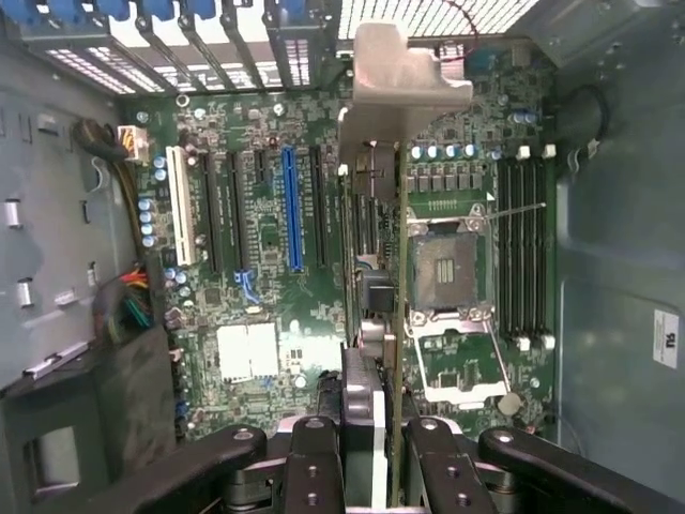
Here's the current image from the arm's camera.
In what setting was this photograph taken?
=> The photograph was taken inside an open metal computer case.
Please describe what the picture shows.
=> The picture shows a black gripper holding a card with a metal bracket, seen edge-on, above a green motherboard with several expansion slots and a processor socket.
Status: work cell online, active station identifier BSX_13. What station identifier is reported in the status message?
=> The reported station identifier is BSX_13.
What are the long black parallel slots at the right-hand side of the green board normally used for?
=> Holding memory modules
Is the gpu at [378, 290] nearer than 78 millimetres to the camera or not?
=> No
